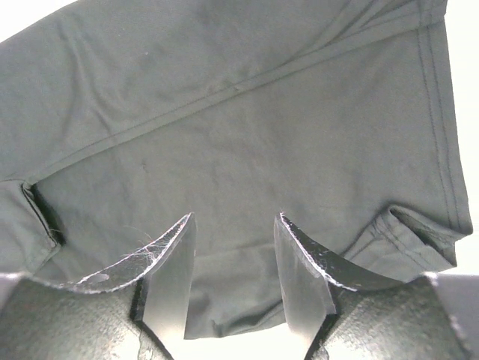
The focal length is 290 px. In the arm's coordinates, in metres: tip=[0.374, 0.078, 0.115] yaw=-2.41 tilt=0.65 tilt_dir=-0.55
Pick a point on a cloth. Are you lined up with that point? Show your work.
Cloth: pixel (150, 112)
Spot straight below the gripper: (261, 176)
Gap right in the image ≈ -0.094 m
Gap up in the image ≈ 0.052 m
Image right, in the arm's axes = (cos(yaw), sin(yaw)) = (cos(-2.41), sin(-2.41)) = (-0.744, -0.668)
Image up, in the arm's axes = (-sin(yaw), cos(yaw)) = (0.668, -0.744)
Move = gap right × image right + gap up × image up = -0.094 × (-0.744, -0.668) + 0.052 × (0.668, -0.744) = (0.105, 0.024) m
Goal = tip + move = (0.374, 0.078) + (0.105, 0.024) = (0.479, 0.102) m
Distance to move = √(0.105² + 0.024²) = 0.108 m
Lined up (within 0.02 m)? 0.108 ≥ 0.02, so no
